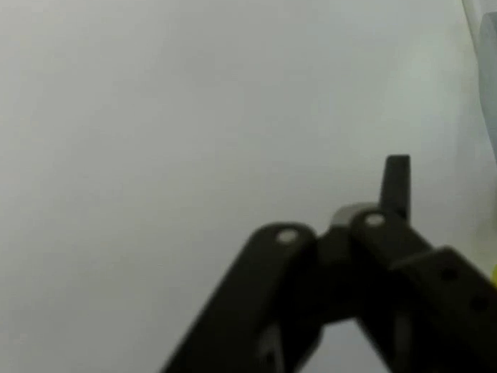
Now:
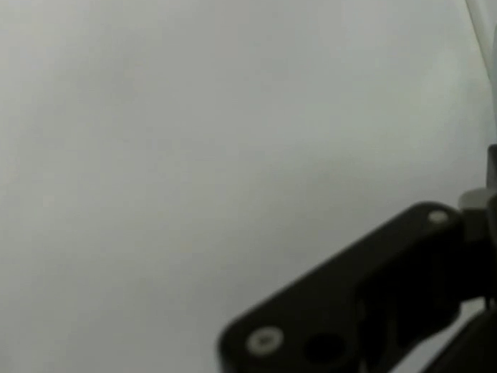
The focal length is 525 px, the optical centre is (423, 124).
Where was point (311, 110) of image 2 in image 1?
[309, 87]
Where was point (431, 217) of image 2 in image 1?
on the gripper
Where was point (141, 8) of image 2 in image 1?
out of view
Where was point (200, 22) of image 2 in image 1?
[209, 0]
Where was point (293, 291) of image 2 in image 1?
on the gripper
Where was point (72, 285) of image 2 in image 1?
[80, 235]
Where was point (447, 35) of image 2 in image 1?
[442, 24]
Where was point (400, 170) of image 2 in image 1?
[391, 148]
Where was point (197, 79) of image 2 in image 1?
[204, 52]
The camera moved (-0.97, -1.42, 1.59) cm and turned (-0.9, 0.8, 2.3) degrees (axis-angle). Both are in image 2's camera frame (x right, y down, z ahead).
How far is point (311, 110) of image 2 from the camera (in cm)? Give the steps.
Match in image 1: (309, 87)
Lens distortion: small
With the camera's turn undone = (309, 87) rotated by (0.9, -0.8, -2.3) degrees = (300, 83)
Shift in y = 83 - 110 = -27 px
Pixels from centre = 83 - 124 = -41 px
Depth = (focal length * move down - pixels from centre * move ahead) / shift = (525 * (-1.42) - (-41) * 1.59) / (-27) = (-745.5 - (-65.19)) / (-27) = -680.31 / (-27) = 25.2 cm
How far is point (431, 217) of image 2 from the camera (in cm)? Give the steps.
Match in image 1: it moves with the camera, so can't triangulate
Estimated depth ≈ 11.9 cm
